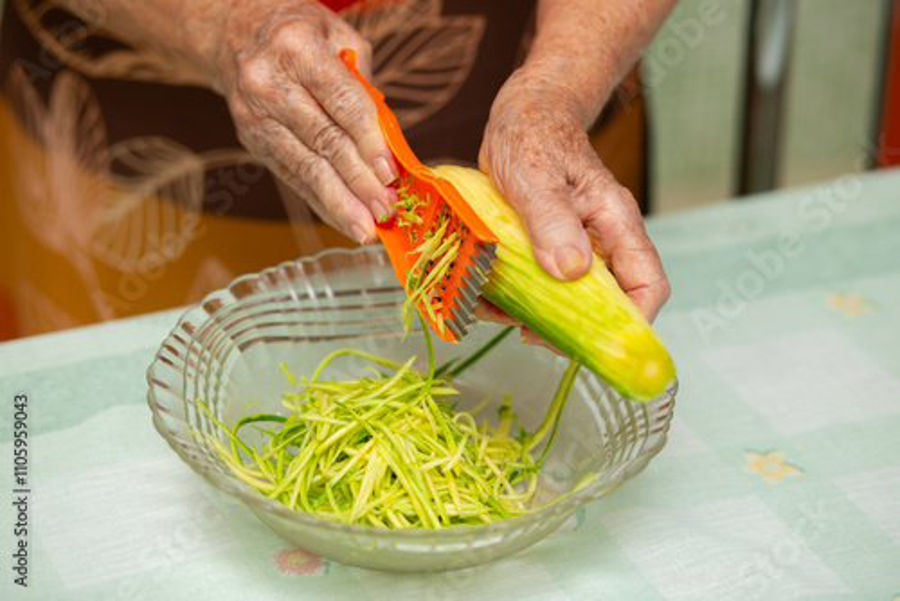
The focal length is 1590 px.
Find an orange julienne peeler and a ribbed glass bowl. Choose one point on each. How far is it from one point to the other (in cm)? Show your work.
Orange julienne peeler: pixel (427, 222), depth ≈ 73.9 cm
Ribbed glass bowl: pixel (371, 322), depth ≈ 82.1 cm
Difference across the image ≈ 5.6 cm
Depth difference = 82.1 − 73.9 = 8.2 cm
Total distance = √(difference across the image² + depth difference²) = √(5.6² + 8.2²) = 9.9 cm
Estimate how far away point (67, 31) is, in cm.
100.0
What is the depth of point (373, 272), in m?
0.84
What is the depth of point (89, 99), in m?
1.02
